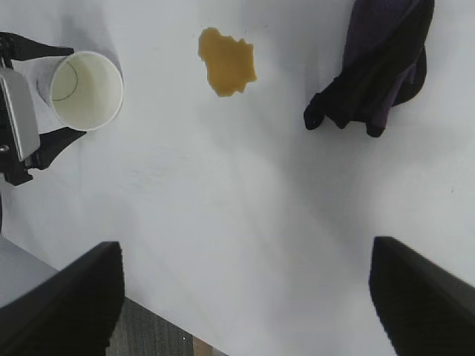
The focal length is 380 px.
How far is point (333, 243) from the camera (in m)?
0.31
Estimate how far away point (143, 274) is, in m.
0.47
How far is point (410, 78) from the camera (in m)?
0.24
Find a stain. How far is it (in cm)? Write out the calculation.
Pixel: (228, 57)
Edges: (224, 36), (230, 95)
Span in the image = sqrt((230 - 224)**2 + (95 - 36)**2) = 59 px
Actual span ~ 5.3 cm
Distance from the camera = focal length * actual span / span in the image = 380 * 5.3 / 59 = 34.1 cm
